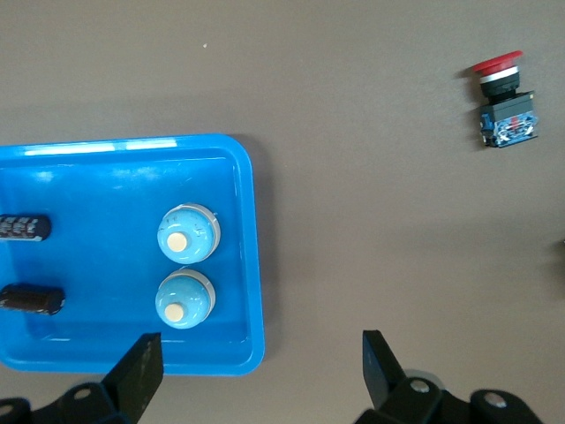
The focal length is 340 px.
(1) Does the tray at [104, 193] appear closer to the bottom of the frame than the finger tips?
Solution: No.
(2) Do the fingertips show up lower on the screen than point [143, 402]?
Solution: No.
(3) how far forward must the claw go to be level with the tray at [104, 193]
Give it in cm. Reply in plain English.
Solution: The remaining forward travel before the fingers are even with the tray at [104, 193] is 22.5 cm.
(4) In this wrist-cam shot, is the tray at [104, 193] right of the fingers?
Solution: No
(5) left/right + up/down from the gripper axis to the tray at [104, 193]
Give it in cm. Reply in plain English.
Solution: The alignment correction needed for the tray at [104, 193] in the gripper's frame is 18.8 cm to the left and 5.6 cm up.
